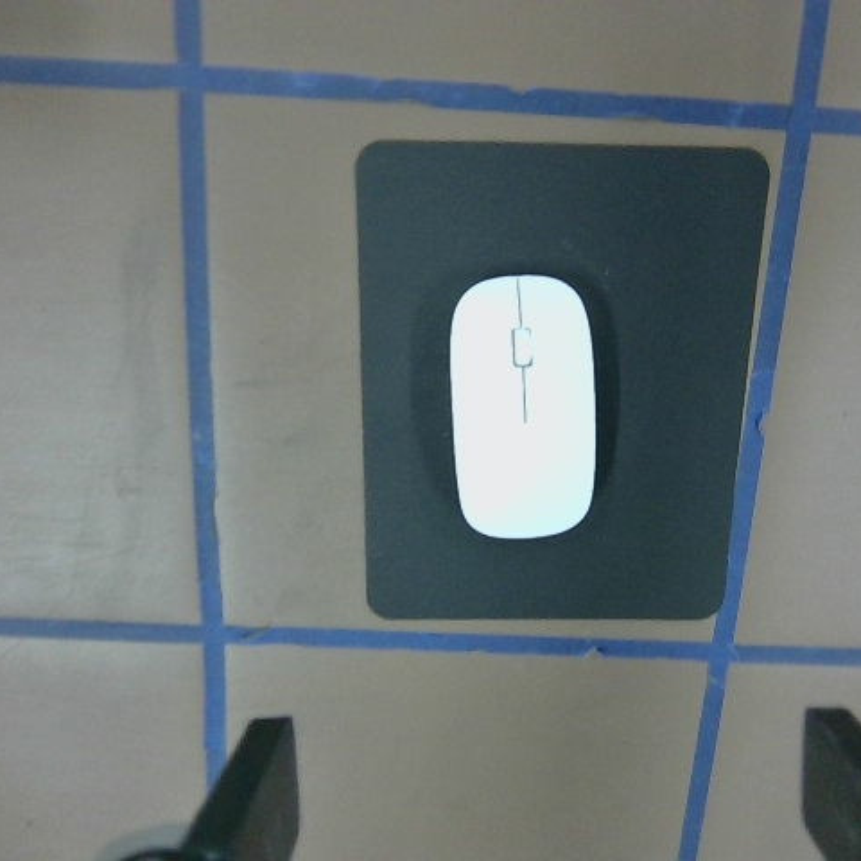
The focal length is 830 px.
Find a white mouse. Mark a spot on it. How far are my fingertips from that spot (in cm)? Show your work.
Where the fingertips would meet: at (543, 730), depth: about 16.0 cm
White mouse: at (521, 330), depth: about 33.0 cm
Ahead = object depth - fingertip depth = 33.0 - 16.0 = 17.0 cm
Right of the fingertips: about 0.3 cm
Down from the fingertips: about -9.7 cm
Distance = sqrt(ahead^2 + right^2 + down^2) = sqrt(17.0^2 + 0.3^2 + (-9.7)^2) = 19.6 cm
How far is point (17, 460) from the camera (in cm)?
35.7
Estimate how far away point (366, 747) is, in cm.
40.5
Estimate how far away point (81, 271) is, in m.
0.34
